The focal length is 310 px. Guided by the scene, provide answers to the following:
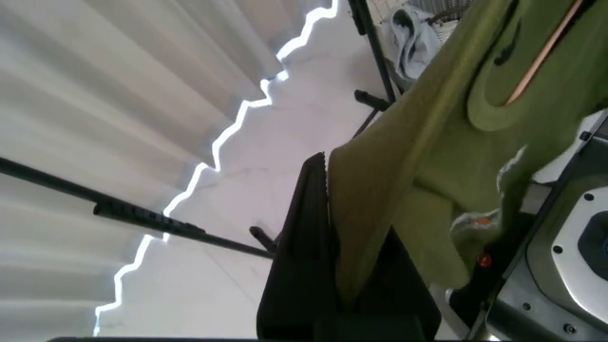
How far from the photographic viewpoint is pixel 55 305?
125.1 cm

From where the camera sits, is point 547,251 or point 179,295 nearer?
point 547,251

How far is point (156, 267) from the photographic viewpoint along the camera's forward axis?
1411 mm

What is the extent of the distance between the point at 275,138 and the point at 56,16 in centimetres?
84.9

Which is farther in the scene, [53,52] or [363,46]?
[363,46]

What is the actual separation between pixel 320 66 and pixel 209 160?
0.70 meters

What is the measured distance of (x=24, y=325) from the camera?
118.6 cm

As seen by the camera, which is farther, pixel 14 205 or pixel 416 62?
pixel 14 205

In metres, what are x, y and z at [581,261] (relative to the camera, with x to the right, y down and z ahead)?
(0.256, 0.080, 0.277)

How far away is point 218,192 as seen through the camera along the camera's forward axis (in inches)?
56.18

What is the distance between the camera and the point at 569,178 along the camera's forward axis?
321mm

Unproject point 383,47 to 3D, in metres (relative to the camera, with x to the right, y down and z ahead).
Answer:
(0.236, -0.365, 0.879)

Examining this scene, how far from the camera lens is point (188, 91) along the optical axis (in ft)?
4.24

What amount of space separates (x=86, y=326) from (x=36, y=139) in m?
0.92

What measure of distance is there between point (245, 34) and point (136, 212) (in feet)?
3.25

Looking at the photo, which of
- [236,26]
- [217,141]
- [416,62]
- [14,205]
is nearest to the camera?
[416,62]

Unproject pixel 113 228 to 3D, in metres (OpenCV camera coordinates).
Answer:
(-0.800, 0.233, 1.304)

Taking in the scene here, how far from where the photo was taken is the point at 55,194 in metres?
1.08

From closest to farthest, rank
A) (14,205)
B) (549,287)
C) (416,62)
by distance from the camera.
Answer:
(549,287), (416,62), (14,205)

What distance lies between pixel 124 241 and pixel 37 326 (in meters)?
0.43

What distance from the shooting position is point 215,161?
1.50m

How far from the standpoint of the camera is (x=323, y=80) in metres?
1.43

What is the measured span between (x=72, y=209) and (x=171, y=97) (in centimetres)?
56.2
